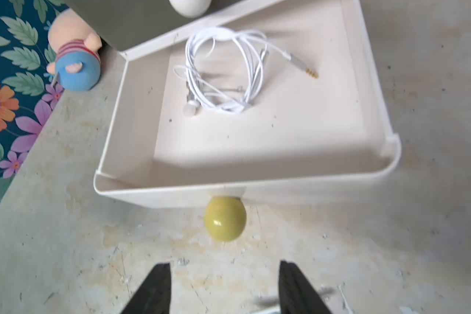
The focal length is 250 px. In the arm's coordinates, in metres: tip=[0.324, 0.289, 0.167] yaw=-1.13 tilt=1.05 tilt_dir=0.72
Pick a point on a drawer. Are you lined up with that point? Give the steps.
Drawer: at (302, 119)
Spot straight below the gripper: (297, 284)
Offset right in the image ≈ 0.035 m
Offset up in the image ≈ 0.100 m
Image right, in the arm's axes = (cos(yaw), sin(yaw)) = (cos(-1.13), sin(-1.13)) = (0.427, -0.904)
Image up, in the arm's axes = (-sin(yaw), cos(yaw)) = (0.904, 0.427)
Move = offset right · image right + offset up · image up = 0.035 · (0.427, -0.904) + 0.100 · (0.904, 0.427) = (0.105, 0.011) m
New position = tip + move = (0.324, 0.289) + (0.105, 0.011) = (0.429, 0.300) m
Distance to move = √(0.105² + 0.011²) = 0.106 m
Lined up (within 0.02 m)? 0.106 ≥ 0.02, so no
